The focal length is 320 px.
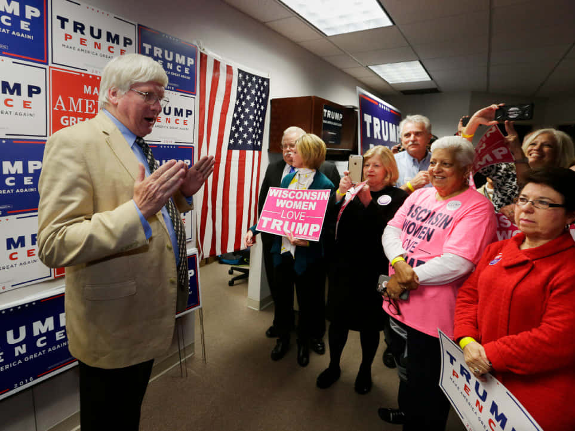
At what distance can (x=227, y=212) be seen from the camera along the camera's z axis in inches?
120

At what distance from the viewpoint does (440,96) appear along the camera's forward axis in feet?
23.1

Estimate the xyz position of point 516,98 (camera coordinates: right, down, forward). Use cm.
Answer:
(487, -250, 689)

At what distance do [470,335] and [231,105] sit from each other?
8.17ft

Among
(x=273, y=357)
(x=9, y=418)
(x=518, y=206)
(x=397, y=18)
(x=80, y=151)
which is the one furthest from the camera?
(x=397, y=18)

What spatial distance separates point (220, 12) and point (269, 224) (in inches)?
74.8

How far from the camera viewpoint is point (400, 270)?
1.49 m

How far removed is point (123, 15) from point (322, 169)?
1729 mm

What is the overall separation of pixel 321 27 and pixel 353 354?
334 cm

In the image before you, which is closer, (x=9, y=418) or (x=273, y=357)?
(x=9, y=418)

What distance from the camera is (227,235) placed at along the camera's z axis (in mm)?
3083

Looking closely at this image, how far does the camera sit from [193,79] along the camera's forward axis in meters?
2.38

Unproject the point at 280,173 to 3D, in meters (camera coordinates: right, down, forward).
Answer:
(-0.06, -0.34, 2.58)

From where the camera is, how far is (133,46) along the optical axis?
1.96 meters

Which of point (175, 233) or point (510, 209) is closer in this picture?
point (175, 233)

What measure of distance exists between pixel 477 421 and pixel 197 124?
7.95 ft

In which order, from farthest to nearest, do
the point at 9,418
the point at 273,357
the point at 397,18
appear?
the point at 397,18, the point at 273,357, the point at 9,418

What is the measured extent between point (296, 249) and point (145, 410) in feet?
4.69

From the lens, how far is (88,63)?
68.0 inches

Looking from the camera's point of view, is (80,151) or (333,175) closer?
(80,151)

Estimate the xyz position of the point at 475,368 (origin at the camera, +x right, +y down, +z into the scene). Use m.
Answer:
(0.66, 0.54, 1.14)

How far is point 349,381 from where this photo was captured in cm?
238

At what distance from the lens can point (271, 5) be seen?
2886 mm
